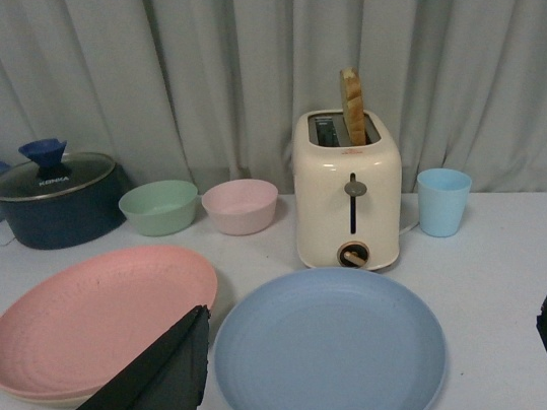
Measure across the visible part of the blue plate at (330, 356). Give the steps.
Physical size ~ 21.7 cm
Opposite edges: (215, 359), (445, 359)
Apparent size = 445 - 215 = 230 px
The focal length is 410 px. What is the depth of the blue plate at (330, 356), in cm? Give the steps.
Depth = focal length * physical size / apparent size = 410 * 21.7 / 230 = 38.7 cm
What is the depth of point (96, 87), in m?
0.607
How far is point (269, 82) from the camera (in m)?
0.600
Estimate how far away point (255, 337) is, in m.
0.423
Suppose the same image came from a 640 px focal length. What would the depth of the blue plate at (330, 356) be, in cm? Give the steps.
Depth = focal length * physical size / apparent size = 640 * 21.7 / 230 = 60.4 cm
